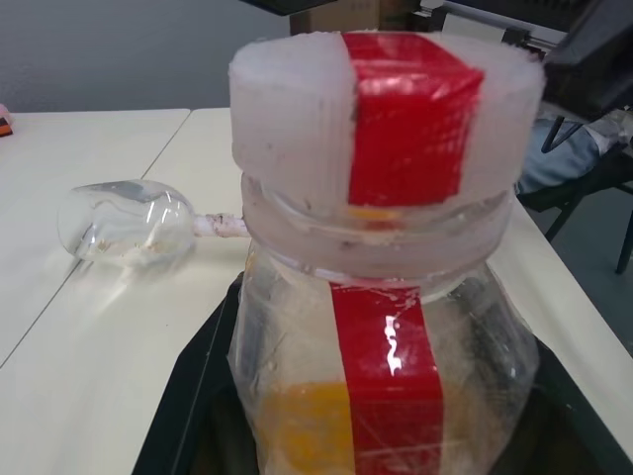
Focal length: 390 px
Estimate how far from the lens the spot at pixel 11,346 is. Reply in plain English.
Looking through the camera, the spot at pixel 11,346 is about 24.9 cm away.
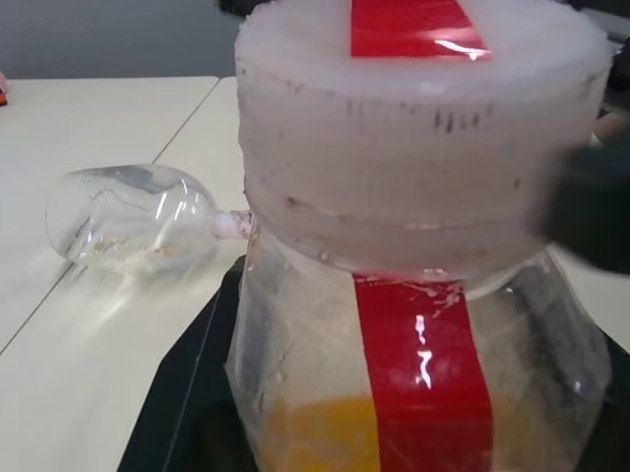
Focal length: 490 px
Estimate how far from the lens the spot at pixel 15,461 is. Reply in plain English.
Looking through the camera, the spot at pixel 15,461 is about 21.6 cm away.
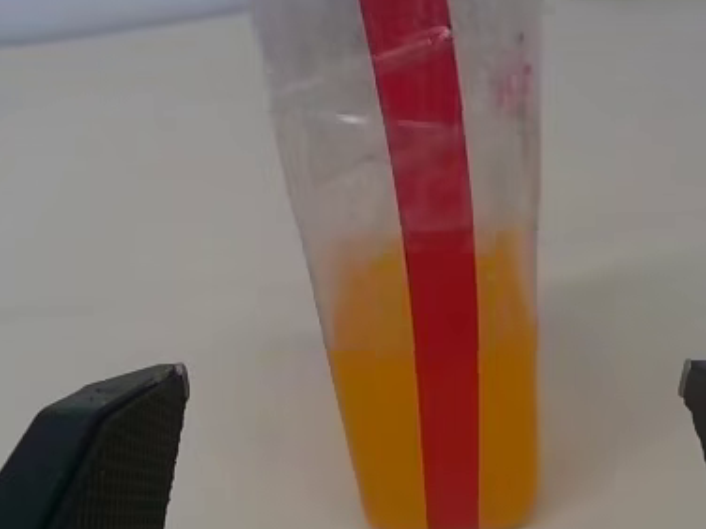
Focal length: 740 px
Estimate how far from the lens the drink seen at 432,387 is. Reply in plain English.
Looking through the camera, the drink seen at 432,387 is about 14.4 cm away.
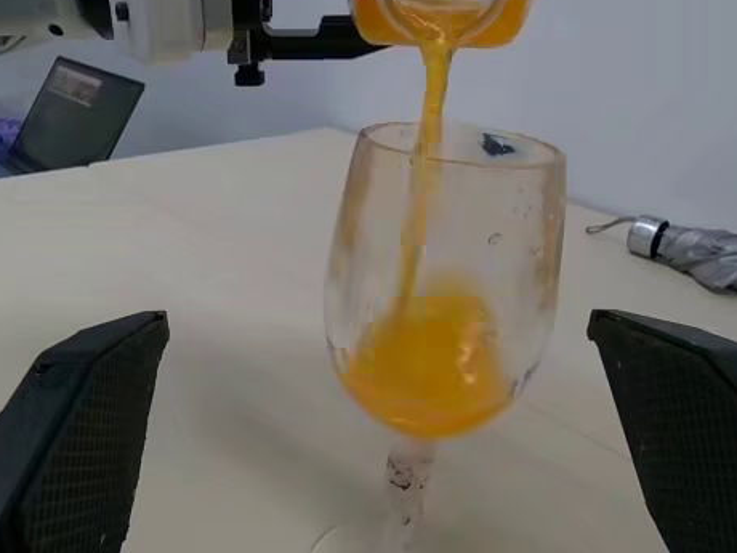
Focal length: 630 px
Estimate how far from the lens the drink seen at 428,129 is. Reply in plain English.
Looking through the camera, the drink seen at 428,129 is about 18.4 cm away.
